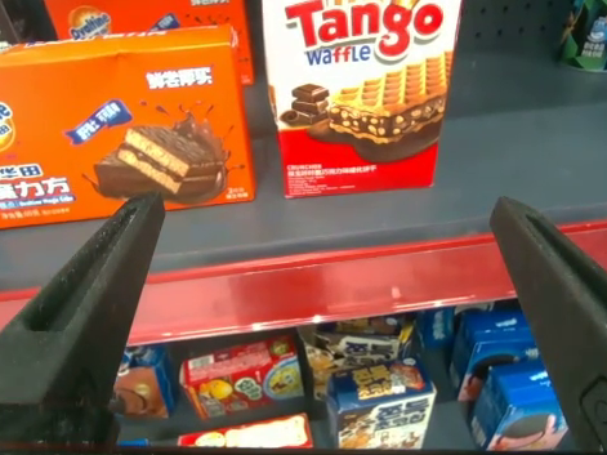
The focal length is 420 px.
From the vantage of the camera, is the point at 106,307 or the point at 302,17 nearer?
the point at 106,307

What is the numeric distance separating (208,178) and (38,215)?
11.8cm

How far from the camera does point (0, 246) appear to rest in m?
0.267

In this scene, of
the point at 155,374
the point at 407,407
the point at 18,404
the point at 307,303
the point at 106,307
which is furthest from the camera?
the point at 155,374

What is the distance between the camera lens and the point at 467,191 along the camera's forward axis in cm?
27.9

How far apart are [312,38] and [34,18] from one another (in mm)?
338

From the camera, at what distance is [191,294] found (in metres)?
0.242

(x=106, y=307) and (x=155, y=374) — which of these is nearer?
(x=106, y=307)

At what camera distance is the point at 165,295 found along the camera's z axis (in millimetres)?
240

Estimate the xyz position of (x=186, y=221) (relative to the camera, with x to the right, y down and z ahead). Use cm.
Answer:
(-7.5, -0.4, 26.9)

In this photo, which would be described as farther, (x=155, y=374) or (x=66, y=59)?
(x=155, y=374)

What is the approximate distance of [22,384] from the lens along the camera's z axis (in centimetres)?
6.6

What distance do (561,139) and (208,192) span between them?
10.50 inches

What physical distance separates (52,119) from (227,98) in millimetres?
99

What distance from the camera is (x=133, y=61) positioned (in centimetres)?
21.5

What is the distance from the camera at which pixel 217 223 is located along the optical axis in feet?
0.871

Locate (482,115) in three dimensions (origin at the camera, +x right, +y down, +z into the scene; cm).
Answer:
(15.1, -9.5, 36.0)

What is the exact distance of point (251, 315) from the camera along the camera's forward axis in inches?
9.84

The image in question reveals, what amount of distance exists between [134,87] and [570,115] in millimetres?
337

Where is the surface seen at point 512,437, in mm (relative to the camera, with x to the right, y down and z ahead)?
(248, 250, 500)

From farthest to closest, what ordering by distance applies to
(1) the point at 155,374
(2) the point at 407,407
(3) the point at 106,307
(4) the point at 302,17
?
(1) the point at 155,374 → (2) the point at 407,407 → (4) the point at 302,17 → (3) the point at 106,307

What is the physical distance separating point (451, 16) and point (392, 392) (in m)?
0.364

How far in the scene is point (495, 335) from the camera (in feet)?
1.733
